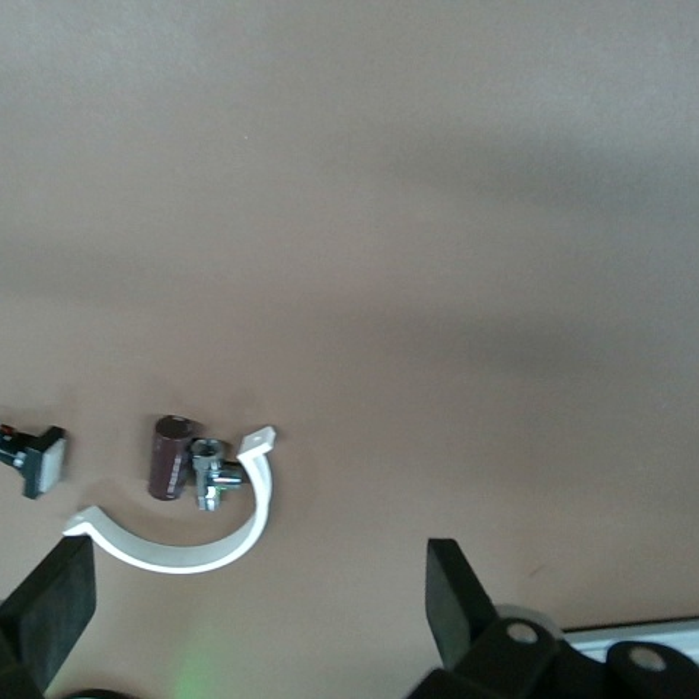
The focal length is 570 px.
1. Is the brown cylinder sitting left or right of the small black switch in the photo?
Right.
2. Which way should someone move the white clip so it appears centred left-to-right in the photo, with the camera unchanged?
Right.
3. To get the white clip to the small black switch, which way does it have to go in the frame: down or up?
Up.
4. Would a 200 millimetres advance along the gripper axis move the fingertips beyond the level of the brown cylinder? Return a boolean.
False
